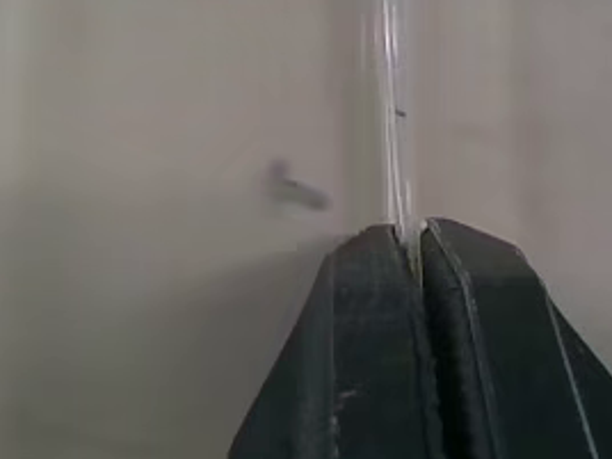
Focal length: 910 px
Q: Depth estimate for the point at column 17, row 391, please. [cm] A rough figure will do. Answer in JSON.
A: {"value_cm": 10}
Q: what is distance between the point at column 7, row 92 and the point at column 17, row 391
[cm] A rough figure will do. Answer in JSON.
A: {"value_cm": 4}
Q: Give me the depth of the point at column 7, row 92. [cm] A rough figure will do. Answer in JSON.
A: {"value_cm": 11}
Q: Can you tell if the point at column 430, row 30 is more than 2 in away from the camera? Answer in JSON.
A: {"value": true}
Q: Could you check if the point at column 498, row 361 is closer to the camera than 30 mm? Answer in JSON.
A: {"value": false}
